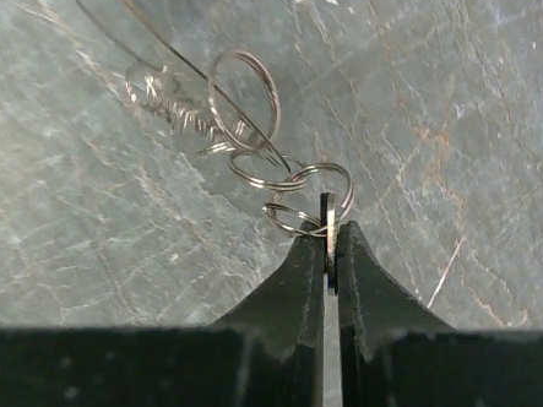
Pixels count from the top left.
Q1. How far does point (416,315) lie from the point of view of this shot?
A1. I'd estimate 81 mm.

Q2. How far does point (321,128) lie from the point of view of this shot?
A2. I'd estimate 302 mm.

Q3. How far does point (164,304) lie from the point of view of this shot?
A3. I'd estimate 314 mm.

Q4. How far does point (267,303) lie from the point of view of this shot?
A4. I'd estimate 90 mm.

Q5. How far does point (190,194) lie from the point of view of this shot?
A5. I'd estimate 294 mm.

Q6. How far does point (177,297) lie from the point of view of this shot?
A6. I'd estimate 314 mm.

